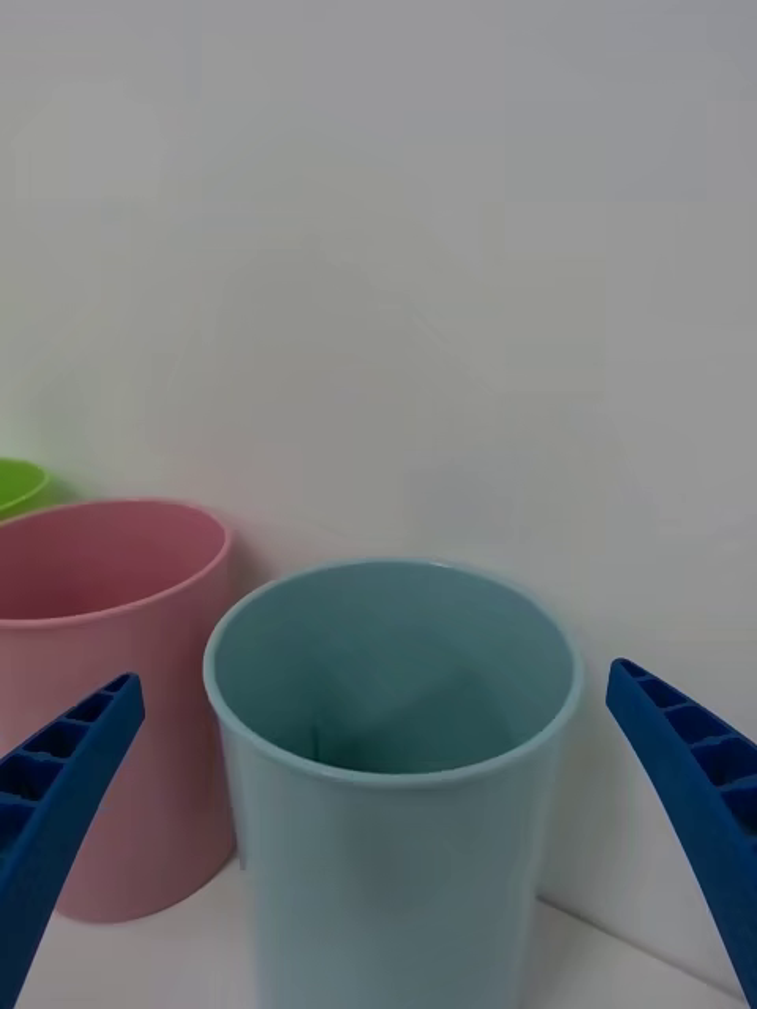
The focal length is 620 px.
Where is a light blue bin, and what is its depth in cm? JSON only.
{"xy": [366, 848], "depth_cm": 22.3}
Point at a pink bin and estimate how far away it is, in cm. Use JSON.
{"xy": [71, 601], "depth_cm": 43.8}
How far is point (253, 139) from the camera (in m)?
0.334
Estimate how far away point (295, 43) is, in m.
0.306
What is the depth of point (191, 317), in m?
0.393
